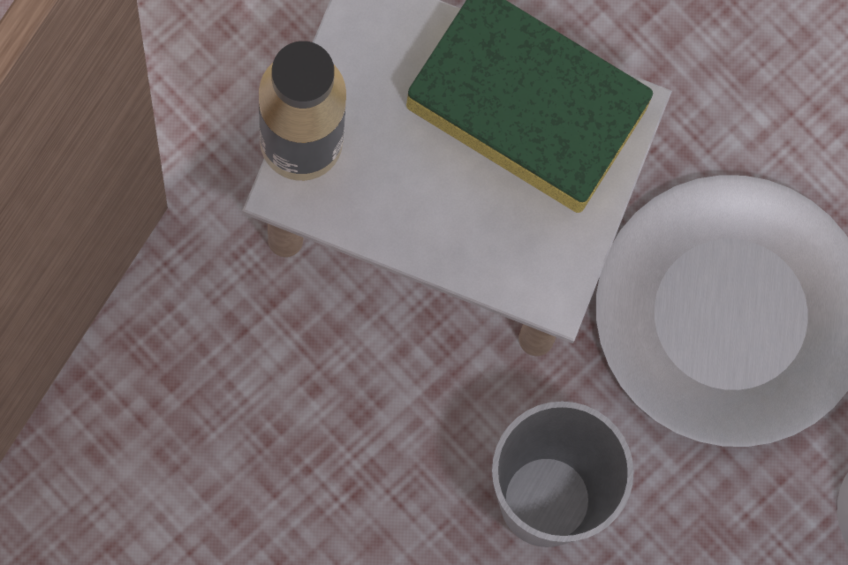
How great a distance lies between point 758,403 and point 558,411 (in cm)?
14.7

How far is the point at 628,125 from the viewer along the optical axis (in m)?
1.684

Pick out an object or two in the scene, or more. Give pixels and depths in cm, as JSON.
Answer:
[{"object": "plate", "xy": [728, 311], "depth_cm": 179.5}, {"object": "cup", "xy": [561, 473], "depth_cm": 177.3}]

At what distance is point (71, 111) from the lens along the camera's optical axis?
1.419m

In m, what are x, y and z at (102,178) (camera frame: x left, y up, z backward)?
(0.153, 0.049, -1.570)

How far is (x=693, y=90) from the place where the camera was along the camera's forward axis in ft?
5.985

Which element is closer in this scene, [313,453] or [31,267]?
[31,267]

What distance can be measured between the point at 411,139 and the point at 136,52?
26.6 centimetres

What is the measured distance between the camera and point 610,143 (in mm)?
1682

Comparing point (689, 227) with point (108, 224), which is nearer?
point (108, 224)

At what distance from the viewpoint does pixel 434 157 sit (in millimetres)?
1708

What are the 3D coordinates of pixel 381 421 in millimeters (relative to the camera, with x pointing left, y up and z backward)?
(23, -75, -1779)

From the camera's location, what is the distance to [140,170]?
1654 mm

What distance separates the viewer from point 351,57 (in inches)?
67.59

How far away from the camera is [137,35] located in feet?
4.775

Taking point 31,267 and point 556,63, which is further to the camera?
point 556,63

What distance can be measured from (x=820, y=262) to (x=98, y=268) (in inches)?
15.51

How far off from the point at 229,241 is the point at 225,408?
0.301ft
